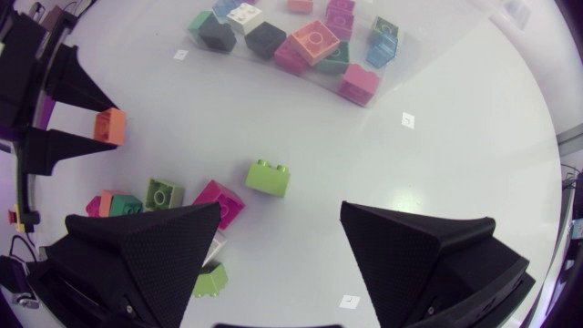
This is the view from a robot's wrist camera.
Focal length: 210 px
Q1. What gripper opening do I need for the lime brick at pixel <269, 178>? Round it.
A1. 2 cm

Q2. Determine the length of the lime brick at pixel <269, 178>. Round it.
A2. 3 cm

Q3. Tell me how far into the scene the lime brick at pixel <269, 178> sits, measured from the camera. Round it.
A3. 15 cm

